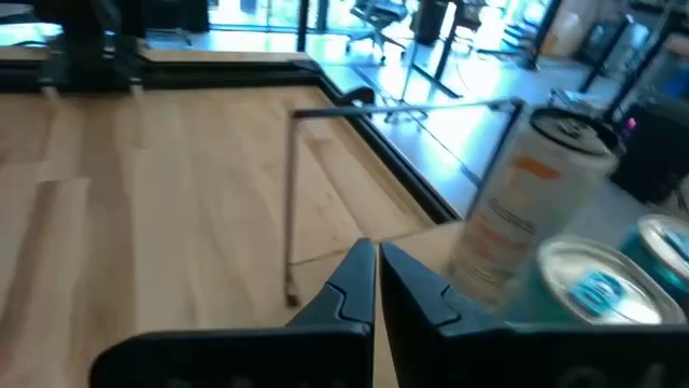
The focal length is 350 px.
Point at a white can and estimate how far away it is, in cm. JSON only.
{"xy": [558, 161], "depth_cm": 18.7}
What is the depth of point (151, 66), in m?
0.589
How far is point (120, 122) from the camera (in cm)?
48.0
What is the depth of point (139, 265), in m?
0.314
